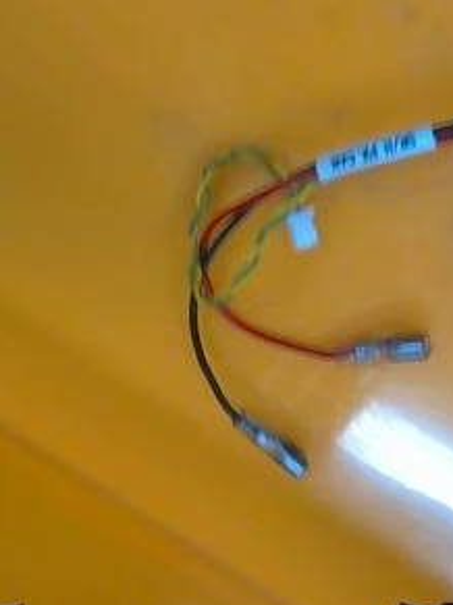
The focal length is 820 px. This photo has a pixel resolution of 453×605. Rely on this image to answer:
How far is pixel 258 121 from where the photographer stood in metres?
0.169

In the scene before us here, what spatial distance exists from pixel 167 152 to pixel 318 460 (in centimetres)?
9.1

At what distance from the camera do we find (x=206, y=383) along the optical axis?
21.0 centimetres

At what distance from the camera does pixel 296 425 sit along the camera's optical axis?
212 mm

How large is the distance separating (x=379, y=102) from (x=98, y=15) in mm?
59

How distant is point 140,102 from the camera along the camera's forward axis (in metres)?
0.172

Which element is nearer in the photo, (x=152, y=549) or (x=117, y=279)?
(x=117, y=279)

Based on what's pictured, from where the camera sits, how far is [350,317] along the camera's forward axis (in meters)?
0.191

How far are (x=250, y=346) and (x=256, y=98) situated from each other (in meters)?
0.063

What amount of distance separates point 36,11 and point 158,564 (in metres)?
0.150

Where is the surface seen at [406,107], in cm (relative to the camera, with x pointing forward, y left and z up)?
(16.1, -3.6, 3.9)

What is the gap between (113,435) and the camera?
0.743ft

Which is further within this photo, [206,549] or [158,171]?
[206,549]

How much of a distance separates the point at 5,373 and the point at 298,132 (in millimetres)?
106

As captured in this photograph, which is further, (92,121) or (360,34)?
(92,121)

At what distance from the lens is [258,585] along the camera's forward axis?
0.246 meters

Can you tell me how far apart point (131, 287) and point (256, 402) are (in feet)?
0.142

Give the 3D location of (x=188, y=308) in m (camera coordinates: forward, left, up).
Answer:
(0.199, 0.009, -0.001)

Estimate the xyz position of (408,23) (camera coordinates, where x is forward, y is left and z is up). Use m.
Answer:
(0.152, -0.035, 0.053)

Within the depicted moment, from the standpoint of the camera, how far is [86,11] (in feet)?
0.533

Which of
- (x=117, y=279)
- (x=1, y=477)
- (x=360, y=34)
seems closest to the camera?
(x=360, y=34)

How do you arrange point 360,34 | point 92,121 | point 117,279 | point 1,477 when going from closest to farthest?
point 360,34
point 92,121
point 117,279
point 1,477

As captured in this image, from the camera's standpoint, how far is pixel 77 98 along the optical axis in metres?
0.174
